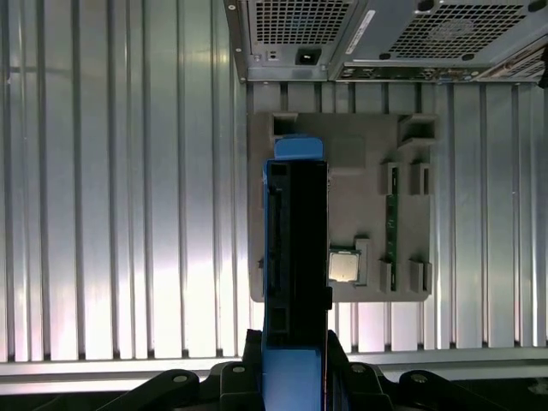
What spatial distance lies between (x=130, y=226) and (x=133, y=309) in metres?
0.097

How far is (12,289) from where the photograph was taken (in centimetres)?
38.8

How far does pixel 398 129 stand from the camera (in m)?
0.386

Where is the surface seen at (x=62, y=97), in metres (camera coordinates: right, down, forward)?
(-0.243, -0.129, 0.385)

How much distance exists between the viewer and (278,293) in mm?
126

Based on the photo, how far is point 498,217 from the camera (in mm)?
404

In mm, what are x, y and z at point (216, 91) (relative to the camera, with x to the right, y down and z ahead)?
(-67, -136, 390)

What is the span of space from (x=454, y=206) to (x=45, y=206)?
479 millimetres

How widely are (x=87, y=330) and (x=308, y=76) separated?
1.274 feet

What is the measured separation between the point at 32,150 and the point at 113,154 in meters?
0.092

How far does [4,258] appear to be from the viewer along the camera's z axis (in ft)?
1.269

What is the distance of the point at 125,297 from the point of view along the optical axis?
1.287 ft

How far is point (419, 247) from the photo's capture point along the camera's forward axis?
0.394 m

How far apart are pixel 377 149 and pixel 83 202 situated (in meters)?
0.344

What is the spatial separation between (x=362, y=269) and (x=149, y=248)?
0.806 feet

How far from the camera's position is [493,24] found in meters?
0.270

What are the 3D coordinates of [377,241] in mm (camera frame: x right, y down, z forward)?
(119, 37, 391)

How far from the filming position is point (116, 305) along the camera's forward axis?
392mm
